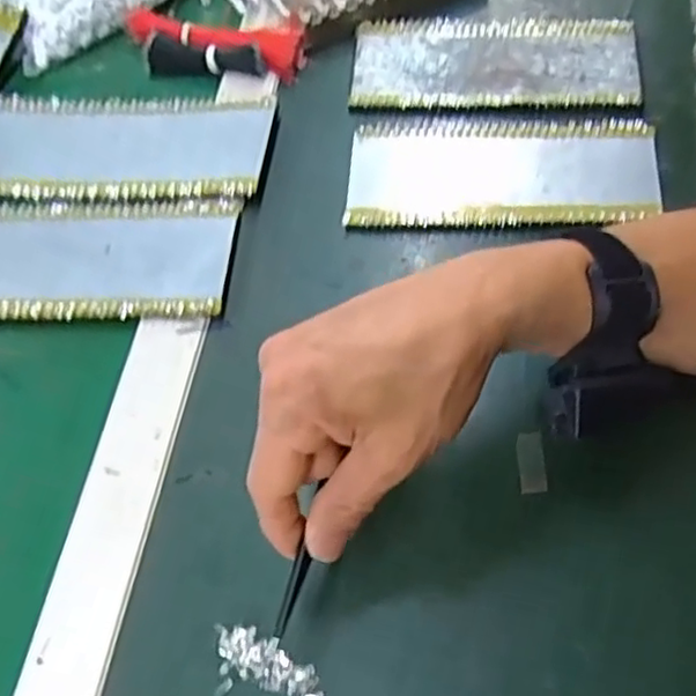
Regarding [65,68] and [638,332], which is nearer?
[638,332]

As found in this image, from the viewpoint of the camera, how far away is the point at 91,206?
0.532 metres

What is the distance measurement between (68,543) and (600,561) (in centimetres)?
27.7

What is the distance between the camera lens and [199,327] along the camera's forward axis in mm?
465

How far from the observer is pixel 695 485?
1.158 feet

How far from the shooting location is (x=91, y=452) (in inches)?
16.96

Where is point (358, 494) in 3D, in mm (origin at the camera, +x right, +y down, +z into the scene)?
(5, 63, 313)

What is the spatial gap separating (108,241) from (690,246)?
1.157ft

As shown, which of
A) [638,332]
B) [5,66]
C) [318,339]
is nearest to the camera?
[318,339]

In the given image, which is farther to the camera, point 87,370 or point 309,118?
point 309,118

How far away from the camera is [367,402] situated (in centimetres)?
29.3

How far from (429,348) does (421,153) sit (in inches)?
10.08

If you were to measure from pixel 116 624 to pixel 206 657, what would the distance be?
53 millimetres

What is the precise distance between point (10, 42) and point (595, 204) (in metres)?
0.429

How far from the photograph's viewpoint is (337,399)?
29.1 centimetres

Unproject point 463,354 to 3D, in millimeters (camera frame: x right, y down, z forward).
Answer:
(47, 3, 296)

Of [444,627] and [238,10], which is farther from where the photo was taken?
[238,10]

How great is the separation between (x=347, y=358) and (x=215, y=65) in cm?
36.4

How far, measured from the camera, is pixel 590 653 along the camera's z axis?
322 millimetres

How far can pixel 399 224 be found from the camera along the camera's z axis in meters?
0.482

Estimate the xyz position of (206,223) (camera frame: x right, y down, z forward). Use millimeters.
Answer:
(-84, -74, 505)

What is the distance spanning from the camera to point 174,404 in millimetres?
443

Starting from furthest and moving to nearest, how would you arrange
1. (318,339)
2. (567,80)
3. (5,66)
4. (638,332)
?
(5,66) → (567,80) → (638,332) → (318,339)
